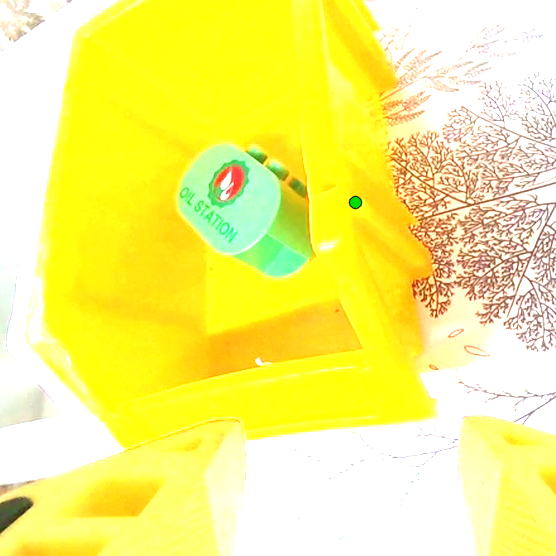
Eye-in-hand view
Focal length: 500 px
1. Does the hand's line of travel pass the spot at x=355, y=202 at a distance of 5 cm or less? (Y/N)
Y
